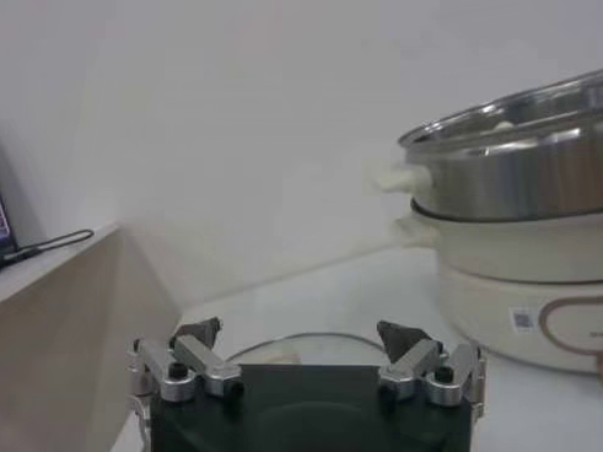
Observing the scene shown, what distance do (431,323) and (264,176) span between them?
0.390 metres

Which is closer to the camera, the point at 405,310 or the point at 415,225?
the point at 415,225

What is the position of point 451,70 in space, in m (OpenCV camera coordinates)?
(0.255, -0.264, 0.697)

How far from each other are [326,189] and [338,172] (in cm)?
3.8

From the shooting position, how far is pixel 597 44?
2.261 feet

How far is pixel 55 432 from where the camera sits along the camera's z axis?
85.5cm

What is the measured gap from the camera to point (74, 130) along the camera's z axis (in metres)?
0.715

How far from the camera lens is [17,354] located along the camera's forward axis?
2.659ft

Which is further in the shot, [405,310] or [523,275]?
[405,310]

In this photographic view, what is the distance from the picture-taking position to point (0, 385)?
0.826 m

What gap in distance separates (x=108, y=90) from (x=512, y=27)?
69.9 centimetres

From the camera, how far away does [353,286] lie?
65.9 centimetres

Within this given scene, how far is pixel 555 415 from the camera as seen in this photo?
327 mm

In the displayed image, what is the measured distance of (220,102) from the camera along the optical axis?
2.319ft

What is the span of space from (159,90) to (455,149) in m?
0.549

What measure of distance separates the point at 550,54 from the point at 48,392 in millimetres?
1164

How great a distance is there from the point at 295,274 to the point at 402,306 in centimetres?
26.7

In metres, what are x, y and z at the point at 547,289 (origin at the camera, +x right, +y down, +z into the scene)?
(0.200, 0.051, 0.335)

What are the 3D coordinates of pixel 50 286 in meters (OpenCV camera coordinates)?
(-0.501, 0.121, 0.781)

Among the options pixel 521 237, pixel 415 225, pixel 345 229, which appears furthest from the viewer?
pixel 345 229

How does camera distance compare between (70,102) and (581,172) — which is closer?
(581,172)

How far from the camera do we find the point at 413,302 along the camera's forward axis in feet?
1.838

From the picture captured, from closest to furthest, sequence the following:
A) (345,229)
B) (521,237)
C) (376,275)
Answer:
(521,237) < (376,275) < (345,229)
